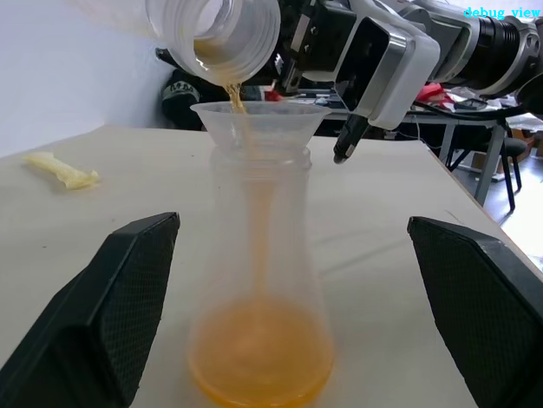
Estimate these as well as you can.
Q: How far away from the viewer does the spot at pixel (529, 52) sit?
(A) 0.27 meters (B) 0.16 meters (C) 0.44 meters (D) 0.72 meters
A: (A)
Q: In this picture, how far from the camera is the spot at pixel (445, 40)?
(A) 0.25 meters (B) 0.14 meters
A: (A)
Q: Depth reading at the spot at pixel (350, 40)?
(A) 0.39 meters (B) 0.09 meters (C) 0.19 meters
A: (C)
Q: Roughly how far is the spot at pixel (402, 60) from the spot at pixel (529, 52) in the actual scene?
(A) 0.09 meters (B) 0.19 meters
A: (B)
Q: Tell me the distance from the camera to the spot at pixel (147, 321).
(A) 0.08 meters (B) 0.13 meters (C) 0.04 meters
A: (A)
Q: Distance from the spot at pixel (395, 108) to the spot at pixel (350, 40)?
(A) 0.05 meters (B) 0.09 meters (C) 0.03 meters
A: (A)
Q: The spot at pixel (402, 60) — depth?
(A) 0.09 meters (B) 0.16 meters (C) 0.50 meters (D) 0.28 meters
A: (B)
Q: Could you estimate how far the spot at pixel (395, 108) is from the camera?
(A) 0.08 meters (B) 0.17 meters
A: (B)
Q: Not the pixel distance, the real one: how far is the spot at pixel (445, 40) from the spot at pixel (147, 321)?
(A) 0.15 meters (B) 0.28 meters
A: (B)
